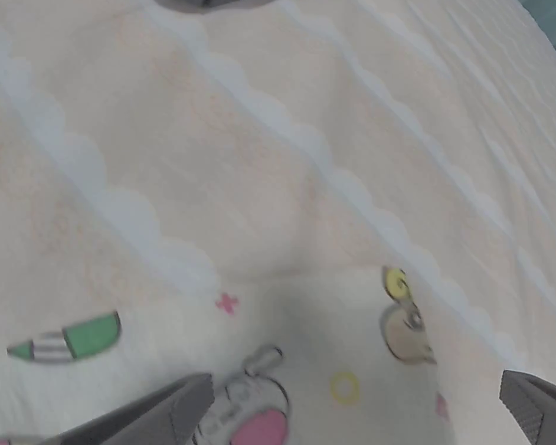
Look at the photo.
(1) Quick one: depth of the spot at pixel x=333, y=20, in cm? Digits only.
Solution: 18.2
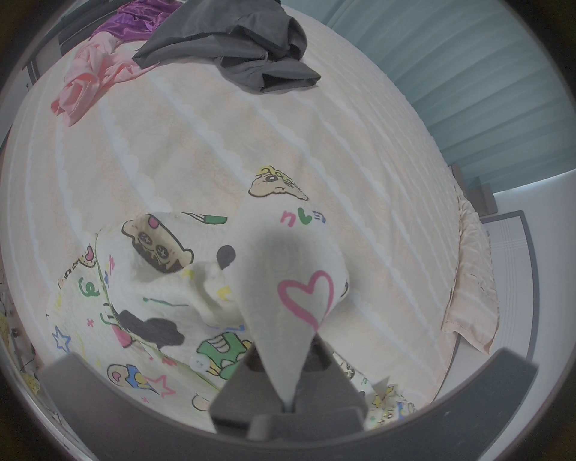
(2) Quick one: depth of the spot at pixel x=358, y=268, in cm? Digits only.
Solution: 17.7
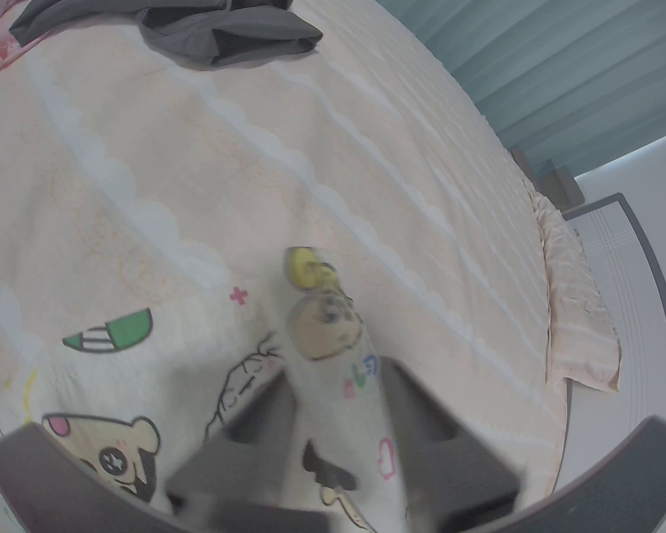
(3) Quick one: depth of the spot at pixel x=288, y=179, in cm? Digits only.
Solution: 12.1
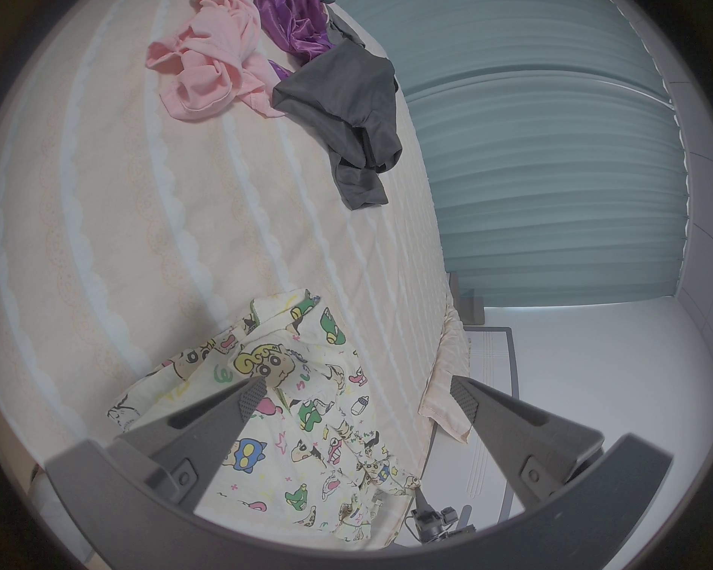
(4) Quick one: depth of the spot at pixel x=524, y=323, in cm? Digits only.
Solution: 121.5
